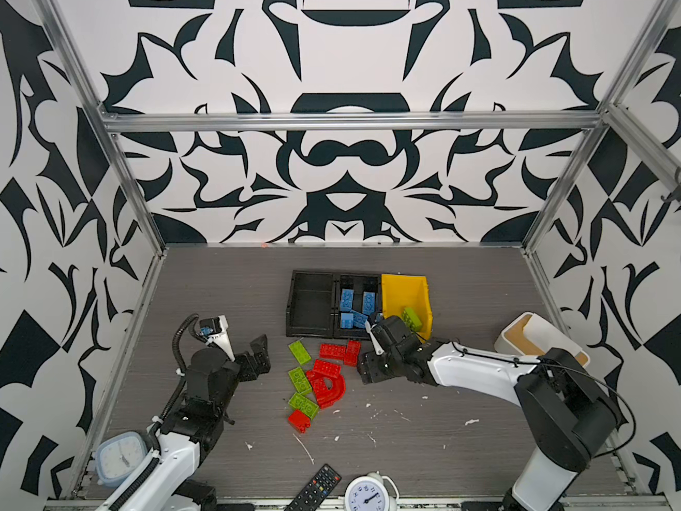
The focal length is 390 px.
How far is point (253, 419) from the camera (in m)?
0.891
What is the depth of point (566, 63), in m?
0.873
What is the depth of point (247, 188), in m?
1.124
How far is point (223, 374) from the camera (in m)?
0.651
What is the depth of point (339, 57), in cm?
86.0
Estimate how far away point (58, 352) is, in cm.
83.1
